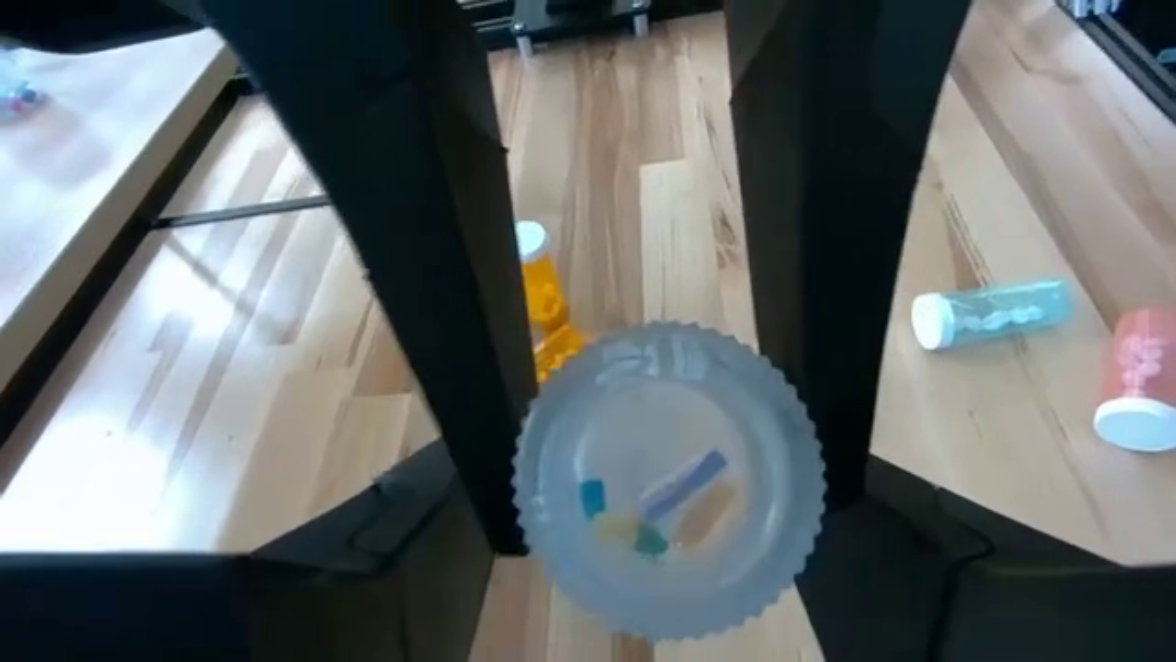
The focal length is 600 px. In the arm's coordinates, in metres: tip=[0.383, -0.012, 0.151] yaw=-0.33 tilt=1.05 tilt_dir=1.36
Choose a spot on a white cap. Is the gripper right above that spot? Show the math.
White cap: pixel (1132, 420)
Spot straight below the gripper: (703, 645)
Error right in the picture ≈ 0.181 m
Error up in the picture ≈ 0.070 m
Picture right, in the arm's axes = (cos(yaw), sin(yaw)) = (cos(-0.33), sin(-0.33)) = (0.946, -0.324)
Picture up, in the arm's axes = (-sin(yaw), cos(yaw)) = (0.324, 0.946)
Move = error right · picture right + error up · picture up = 0.181 · (0.946, -0.324) + 0.070 · (0.324, 0.946) = (0.194, 0.008) m
New position = tip + move = (0.383, -0.012) + (0.194, 0.008) = (0.577, -0.004) m
Length of the move = √(0.194² + 0.008²) = 0.194 m
Lined up (within 0.02 m)? 0.194 ≥ 0.02, so no
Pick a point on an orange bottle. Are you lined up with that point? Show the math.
Orange bottle: pixel (557, 337)
Spot straight below the gripper: (703, 645)
Error right in the picture ≈ -0.060 m
Error up in the picture ≈ 0.151 m
Picture right, in the arm's axes = (cos(yaw), sin(yaw)) = (cos(-0.33), sin(-0.33)) = (0.946, -0.324)
Picture up, in the arm's axes = (-sin(yaw), cos(yaw)) = (0.324, 0.946)
Move = error right · picture right + error up · picture up = -0.060 · (0.946, -0.324) + 0.151 · (0.324, 0.946) = (-0.008, 0.162) m
New position = tip + move = (0.383, -0.012) + (-0.008, 0.162) = (0.375, 0.150) m
Length of the move = √((-0.008)² + 0.162²) = 0.162 m
Lined up (within 0.02 m)? 0.162 ≥ 0.02, so no
